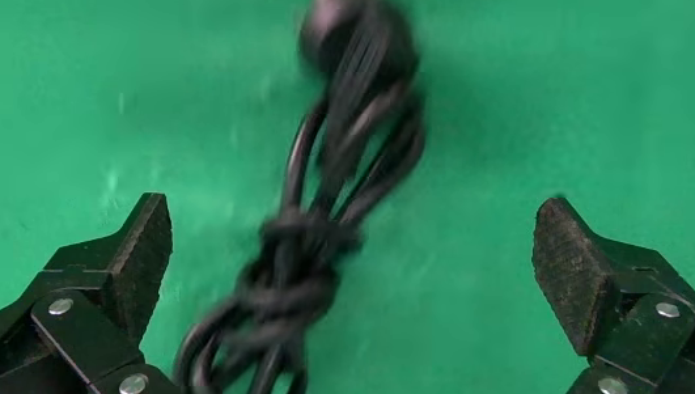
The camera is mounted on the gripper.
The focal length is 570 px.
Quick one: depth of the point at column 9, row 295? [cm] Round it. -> Depth: 22 centimeters.
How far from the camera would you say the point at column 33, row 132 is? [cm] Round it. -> Somewhere near 21 centimeters.
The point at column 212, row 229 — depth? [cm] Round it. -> The camera is 22 centimeters from the point at column 212, row 229.
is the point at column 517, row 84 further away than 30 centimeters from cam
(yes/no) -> No.
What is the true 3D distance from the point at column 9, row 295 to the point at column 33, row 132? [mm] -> Estimated: 68 millimeters.
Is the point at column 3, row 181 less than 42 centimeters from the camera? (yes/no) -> Yes.
